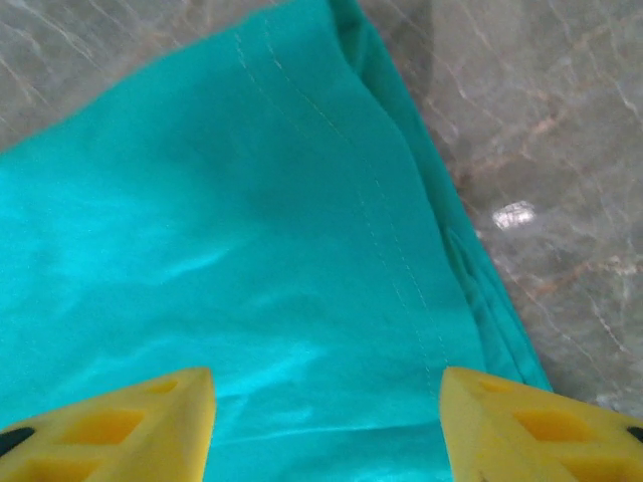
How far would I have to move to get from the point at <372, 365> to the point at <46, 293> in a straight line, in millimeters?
123

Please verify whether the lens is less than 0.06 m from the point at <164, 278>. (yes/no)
No.

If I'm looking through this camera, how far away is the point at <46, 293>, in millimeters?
145

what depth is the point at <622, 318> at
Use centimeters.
12.7

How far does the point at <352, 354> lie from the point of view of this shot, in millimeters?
136

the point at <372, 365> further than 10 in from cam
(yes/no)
No.

